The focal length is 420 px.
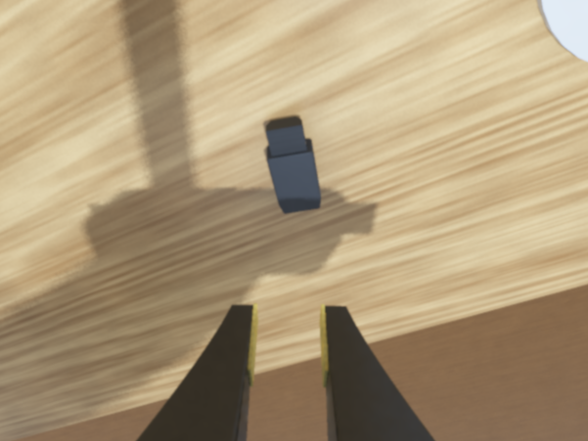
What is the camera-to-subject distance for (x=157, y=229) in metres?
0.216

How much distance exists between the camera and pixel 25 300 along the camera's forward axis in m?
0.252

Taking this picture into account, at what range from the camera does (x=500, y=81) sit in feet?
0.548

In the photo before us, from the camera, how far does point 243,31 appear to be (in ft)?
0.492

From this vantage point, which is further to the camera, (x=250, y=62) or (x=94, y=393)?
(x=94, y=393)

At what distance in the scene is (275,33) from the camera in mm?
151

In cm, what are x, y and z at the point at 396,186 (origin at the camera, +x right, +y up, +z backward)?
(5.0, 1.7, -20.2)

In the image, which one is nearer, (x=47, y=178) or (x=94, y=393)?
(x=47, y=178)

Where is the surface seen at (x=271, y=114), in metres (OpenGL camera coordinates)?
(-0.009, 0.044, -0.173)

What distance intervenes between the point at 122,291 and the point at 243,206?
4.00 inches

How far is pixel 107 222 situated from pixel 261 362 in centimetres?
16.4

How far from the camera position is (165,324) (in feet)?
0.903

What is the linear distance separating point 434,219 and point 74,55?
0.586 feet

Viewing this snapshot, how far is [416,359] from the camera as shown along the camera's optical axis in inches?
67.34

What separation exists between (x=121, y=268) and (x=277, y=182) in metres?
0.113

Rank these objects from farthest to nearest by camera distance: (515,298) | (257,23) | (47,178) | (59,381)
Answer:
(59,381) > (515,298) > (47,178) > (257,23)

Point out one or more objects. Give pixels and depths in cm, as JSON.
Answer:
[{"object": "plug", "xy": [293, 165], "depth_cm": 17.7}]

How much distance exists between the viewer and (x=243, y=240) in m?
0.224
